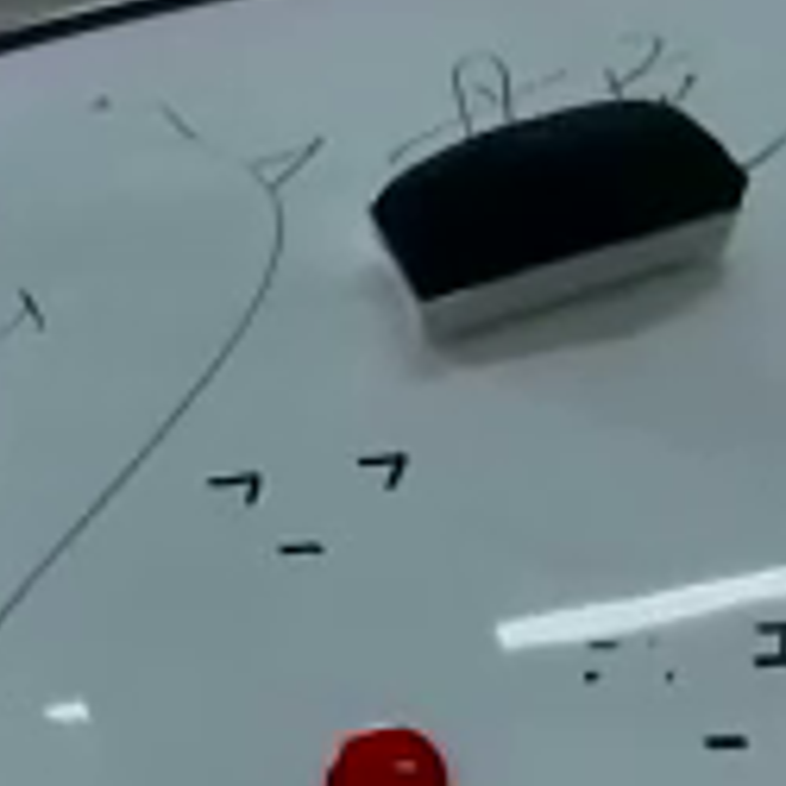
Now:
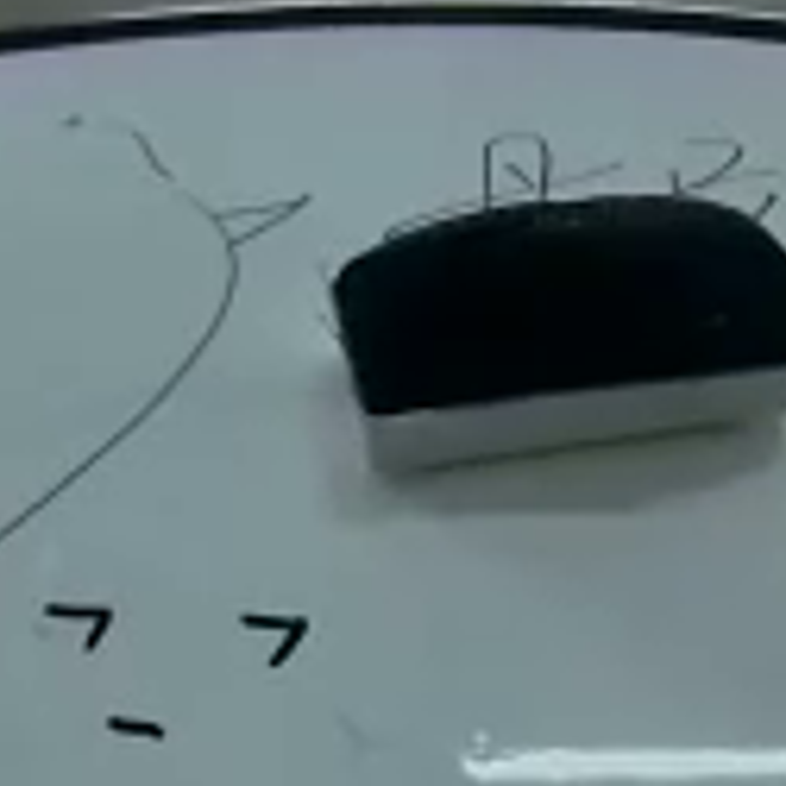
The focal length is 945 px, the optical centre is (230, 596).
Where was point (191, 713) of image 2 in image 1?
[340, 532]
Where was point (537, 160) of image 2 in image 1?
[498, 77]
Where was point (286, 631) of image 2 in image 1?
[393, 465]
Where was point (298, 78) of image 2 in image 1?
[284, 38]
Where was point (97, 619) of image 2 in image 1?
[249, 482]
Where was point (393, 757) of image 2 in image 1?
[488, 538]
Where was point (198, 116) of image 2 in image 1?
[209, 84]
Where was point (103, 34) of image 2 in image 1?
[100, 22]
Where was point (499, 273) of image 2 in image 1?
[501, 180]
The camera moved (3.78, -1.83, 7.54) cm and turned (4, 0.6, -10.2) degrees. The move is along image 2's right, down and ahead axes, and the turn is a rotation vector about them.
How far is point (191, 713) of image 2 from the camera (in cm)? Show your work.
Same point in image 1: (340, 532)
Lens distortion: small
With the camera's turn undone = (340, 532) rotated by (-4, -0.6, 10.2) degrees = (334, 617)
Shift in x = 334 - 191 = 143 px
Pixels from centre = 334 - 230 = 104 px
Depth = (focal length × move right - pixels from centre × move ahead) / shift = (945 × 3.78 - 104 × 7.54) / 143 = (3572.1 - 784.16) / 143 = 2787.94 / 143 = 19.5 cm
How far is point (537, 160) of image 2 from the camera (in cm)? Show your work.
Same point in image 1: (498, 77)
Lens distortion: too large to triangulate
Estimated depth ≈ 29.9 cm
